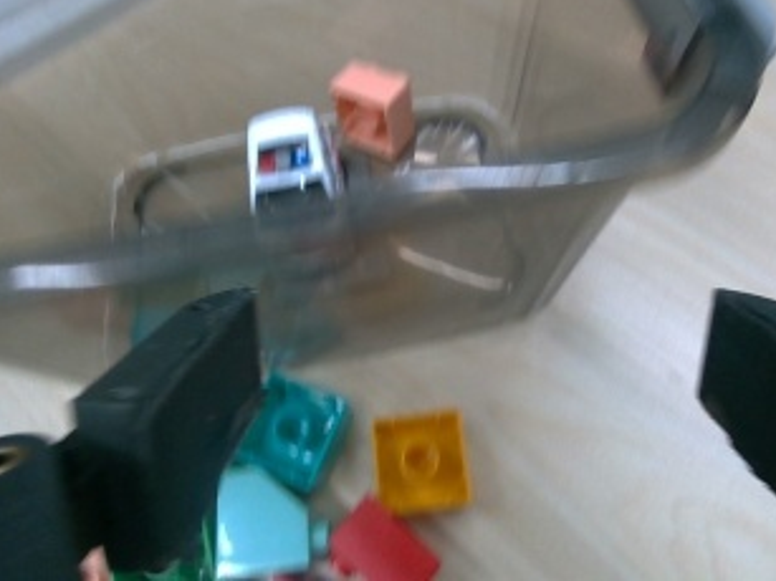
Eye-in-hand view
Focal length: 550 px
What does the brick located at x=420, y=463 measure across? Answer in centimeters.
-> 3.2cm.
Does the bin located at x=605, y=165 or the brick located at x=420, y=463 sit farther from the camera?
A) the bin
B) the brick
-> B) the brick
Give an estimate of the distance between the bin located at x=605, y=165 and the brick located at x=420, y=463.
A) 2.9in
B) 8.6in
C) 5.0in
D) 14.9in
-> C) 5.0in
